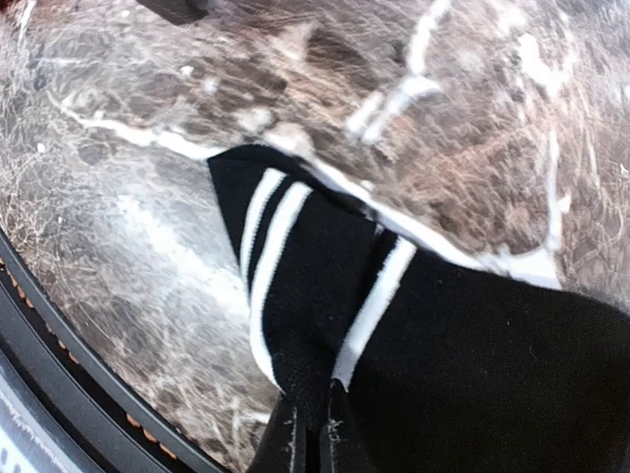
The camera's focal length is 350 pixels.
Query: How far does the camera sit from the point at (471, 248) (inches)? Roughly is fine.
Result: Estimated at 4 inches.
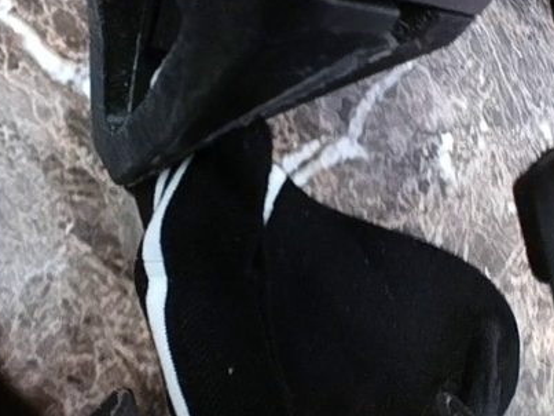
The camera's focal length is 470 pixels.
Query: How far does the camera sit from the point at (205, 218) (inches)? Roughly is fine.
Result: Estimated at 4 inches.
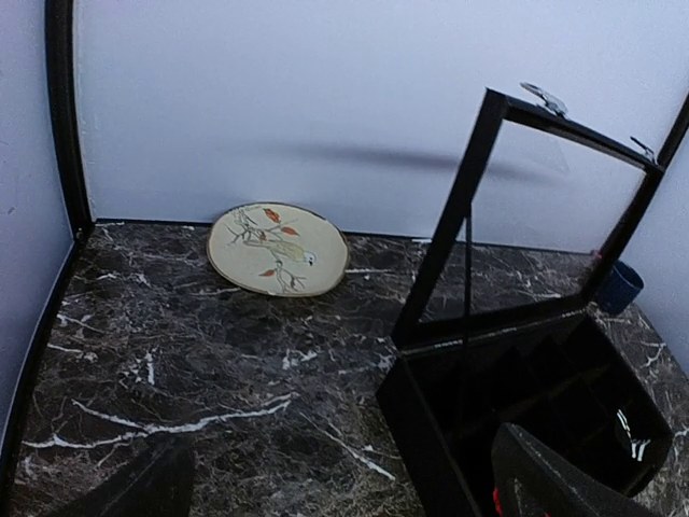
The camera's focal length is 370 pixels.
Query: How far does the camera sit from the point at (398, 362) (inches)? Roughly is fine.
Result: Estimated at 13 inches.
